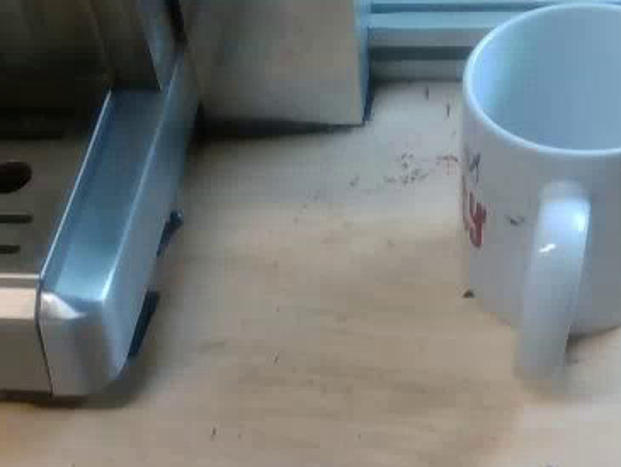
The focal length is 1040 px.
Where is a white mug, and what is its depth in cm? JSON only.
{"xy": [589, 135], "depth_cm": 41.7}
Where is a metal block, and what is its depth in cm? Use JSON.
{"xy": [273, 24], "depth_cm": 46.0}
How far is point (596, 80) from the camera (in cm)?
39.9
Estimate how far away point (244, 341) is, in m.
0.42
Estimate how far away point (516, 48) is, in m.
0.39
